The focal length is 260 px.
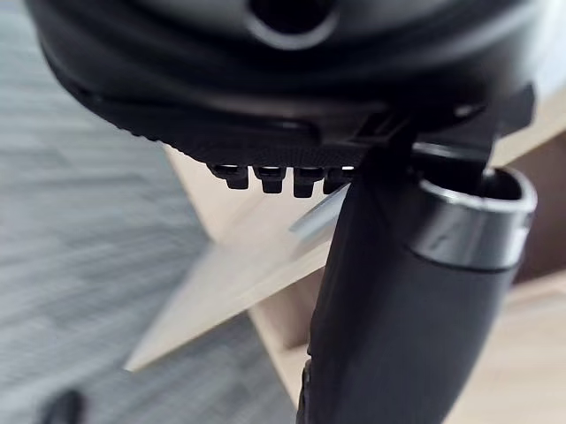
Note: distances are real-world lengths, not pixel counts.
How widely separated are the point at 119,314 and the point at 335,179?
2.305 feet

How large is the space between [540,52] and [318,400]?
7.9 cm

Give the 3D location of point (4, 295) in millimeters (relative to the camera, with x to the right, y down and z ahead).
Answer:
(-573, 136, 507)

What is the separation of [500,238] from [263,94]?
0.04 m

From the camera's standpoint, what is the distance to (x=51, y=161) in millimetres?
672

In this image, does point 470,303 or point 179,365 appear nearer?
point 470,303

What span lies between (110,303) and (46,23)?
73.3cm

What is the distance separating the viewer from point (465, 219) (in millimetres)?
38

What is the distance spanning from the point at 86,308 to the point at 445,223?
754mm

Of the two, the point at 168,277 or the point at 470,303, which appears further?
the point at 168,277

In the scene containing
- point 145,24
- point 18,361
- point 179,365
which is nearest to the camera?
point 145,24

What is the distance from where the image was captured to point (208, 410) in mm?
650

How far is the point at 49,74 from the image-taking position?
0.77m

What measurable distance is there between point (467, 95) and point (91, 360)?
2.455 feet

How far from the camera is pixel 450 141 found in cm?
4.4

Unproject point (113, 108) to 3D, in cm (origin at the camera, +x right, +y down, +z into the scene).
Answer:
(-3.4, -2.2, 4.9)

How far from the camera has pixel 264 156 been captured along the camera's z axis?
0.230 feet

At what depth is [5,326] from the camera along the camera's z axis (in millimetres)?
489

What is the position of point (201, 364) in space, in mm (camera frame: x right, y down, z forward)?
(-240, 359, 684)

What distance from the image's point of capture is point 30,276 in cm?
54.7

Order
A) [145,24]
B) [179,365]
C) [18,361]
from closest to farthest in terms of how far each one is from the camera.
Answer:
[145,24]
[18,361]
[179,365]

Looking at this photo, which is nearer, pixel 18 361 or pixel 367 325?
pixel 367 325

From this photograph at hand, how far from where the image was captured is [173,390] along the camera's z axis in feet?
2.04
